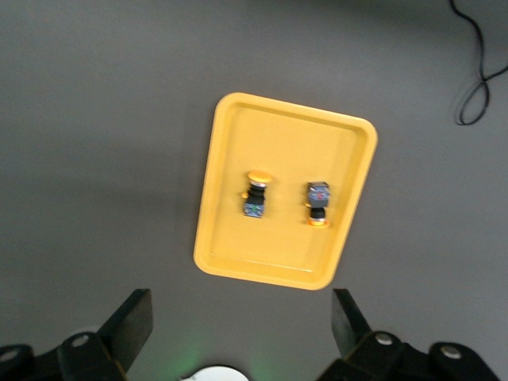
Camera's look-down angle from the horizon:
71 degrees
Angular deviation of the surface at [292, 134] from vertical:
90 degrees
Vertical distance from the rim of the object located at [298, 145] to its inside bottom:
1 in
